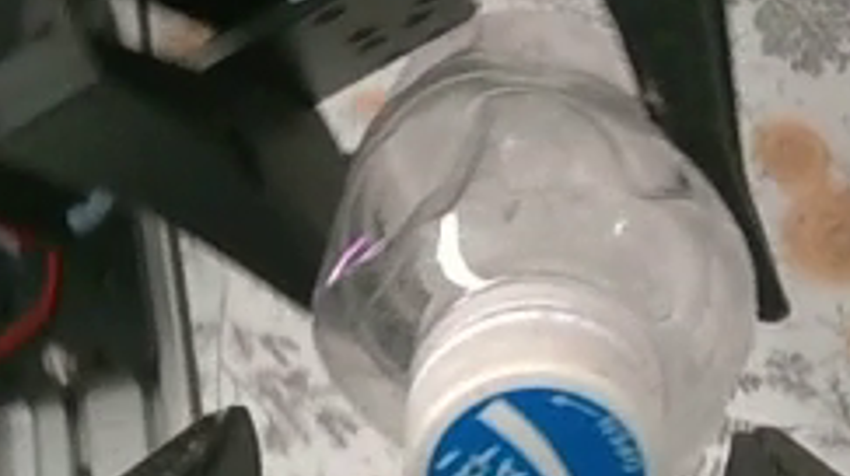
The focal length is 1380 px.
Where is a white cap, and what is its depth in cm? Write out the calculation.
Location: (533, 411)
Endpoints: (403, 447), (657, 428)
Apparent span = sqrt((657 - 403)**2 + (447 - 428)**2) = 255 px
Physical span ~ 2.8 cm
Depth = focal length * physical span / apparent span = 1380 * 2.8 / 255 = 15.2 cm
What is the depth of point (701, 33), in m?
0.217
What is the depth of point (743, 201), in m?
0.239
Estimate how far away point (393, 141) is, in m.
0.208
